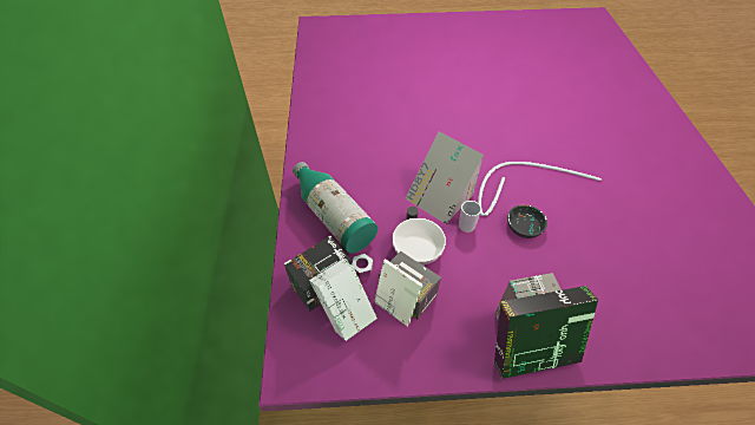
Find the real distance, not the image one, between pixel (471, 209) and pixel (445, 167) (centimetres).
approx. 8.8 cm
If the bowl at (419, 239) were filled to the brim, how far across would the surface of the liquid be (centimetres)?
approx. 8.5 cm
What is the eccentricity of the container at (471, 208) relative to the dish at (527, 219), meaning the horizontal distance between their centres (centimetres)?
approx. 10.3 cm
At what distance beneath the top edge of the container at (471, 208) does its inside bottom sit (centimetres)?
approx. 4.8 cm
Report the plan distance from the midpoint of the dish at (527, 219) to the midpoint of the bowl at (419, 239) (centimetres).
approx. 20.0 cm
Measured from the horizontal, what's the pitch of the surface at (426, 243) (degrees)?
approx. 1 degree
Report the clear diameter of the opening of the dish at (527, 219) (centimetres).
approx. 6.2 cm
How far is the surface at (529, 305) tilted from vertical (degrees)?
approx. 70 degrees
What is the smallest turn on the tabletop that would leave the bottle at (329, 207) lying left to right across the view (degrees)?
approx. 53 degrees
